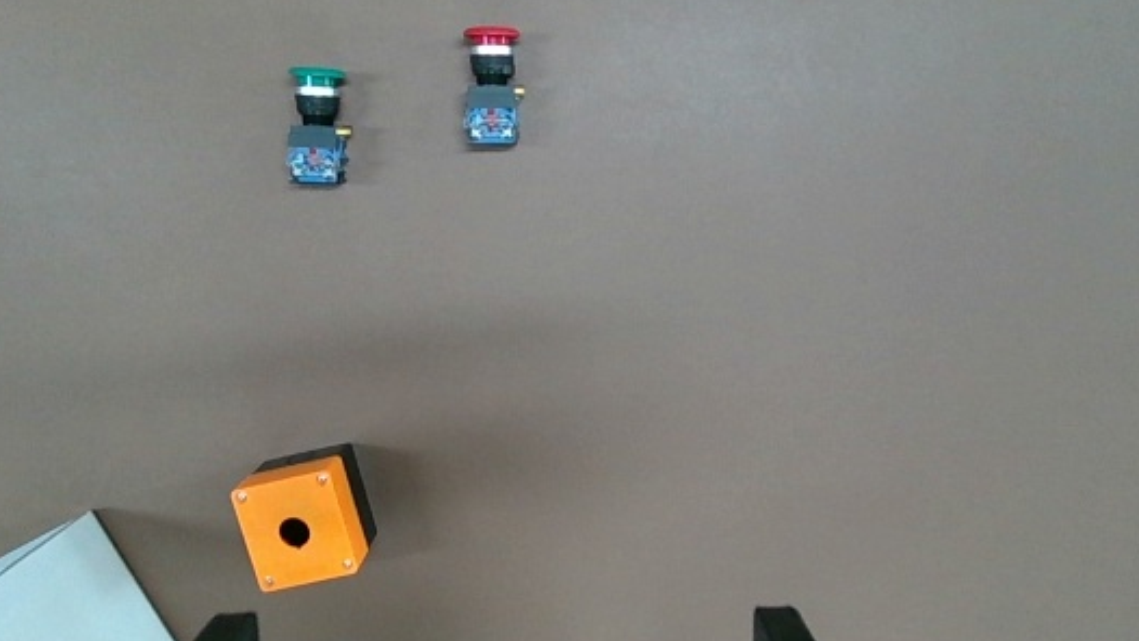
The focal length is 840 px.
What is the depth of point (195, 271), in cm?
61.4
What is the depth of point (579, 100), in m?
0.590
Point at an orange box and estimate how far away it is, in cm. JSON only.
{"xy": [306, 520], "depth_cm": 58.0}
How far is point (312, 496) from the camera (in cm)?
57.8
